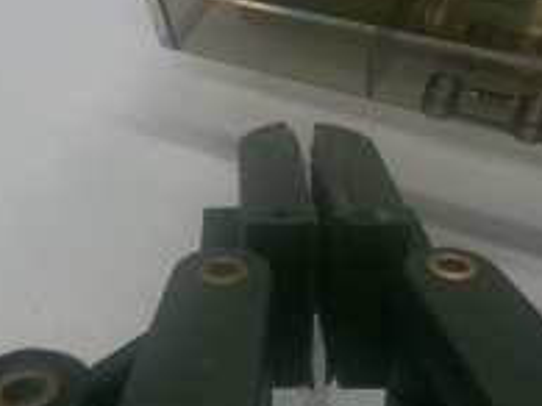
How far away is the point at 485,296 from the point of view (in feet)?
0.227

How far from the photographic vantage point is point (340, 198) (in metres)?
0.084

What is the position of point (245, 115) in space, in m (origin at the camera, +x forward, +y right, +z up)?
(0.240, -0.010, 0.035)

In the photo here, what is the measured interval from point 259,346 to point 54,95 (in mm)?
222

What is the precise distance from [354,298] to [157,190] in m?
0.150

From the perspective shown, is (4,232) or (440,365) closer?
(440,365)

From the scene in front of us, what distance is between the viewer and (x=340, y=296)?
81 millimetres

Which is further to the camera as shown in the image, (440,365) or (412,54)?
(412,54)

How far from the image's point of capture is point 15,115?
0.817ft

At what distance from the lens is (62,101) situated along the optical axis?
0.253 meters

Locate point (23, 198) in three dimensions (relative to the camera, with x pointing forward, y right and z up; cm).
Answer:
(22.2, -9.2, 0.2)

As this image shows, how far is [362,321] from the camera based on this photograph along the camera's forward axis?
82 mm

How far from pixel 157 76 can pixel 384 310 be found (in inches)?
7.87

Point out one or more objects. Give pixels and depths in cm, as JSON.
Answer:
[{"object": "small bar handle", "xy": [487, 107], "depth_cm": 16.6}]

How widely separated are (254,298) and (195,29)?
151mm

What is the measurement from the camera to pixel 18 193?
22.3 cm

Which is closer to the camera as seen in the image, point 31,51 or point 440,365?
point 440,365

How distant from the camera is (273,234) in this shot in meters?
0.081
